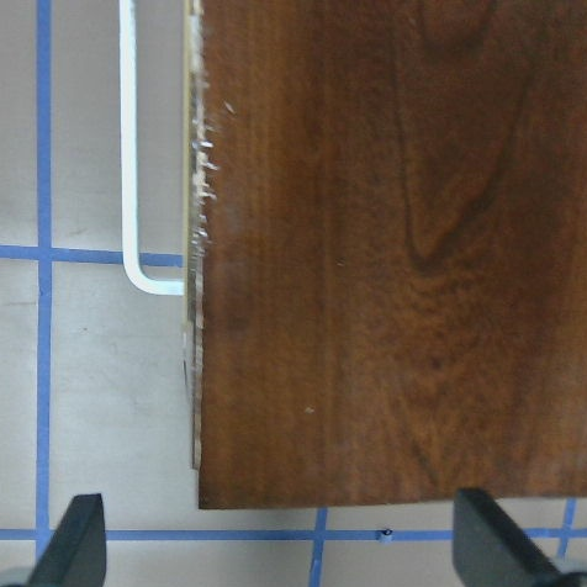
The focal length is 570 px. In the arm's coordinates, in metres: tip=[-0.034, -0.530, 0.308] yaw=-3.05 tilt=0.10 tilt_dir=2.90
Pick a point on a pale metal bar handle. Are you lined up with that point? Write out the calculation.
Pale metal bar handle: pixel (130, 36)
Going straight down, the gripper lands at: (239, 400)
Error right in the image ≈ -0.055 m
Error up in the image ≈ 0.209 m
Image right, in the arm's axes = (cos(yaw), sin(yaw)) = (cos(-3.05), sin(-3.05)) = (-0.996, -0.091)
Image up, in the arm's axes = (-sin(yaw), cos(yaw)) = (0.091, -0.996)
Move = error right * image right + error up * image up = -0.055 * (-0.996, -0.091) + 0.209 * (0.091, -0.996) = (0.074, -0.203) m
Goal = tip + move = (-0.034, -0.530) + (0.074, -0.203) = (0.040, -0.733) m
Distance to move = sqrt(0.074^2 + (-0.203)^2) = 0.216 m
Lined up (within 0.02 m)? 0.216 >= 0.02, so no
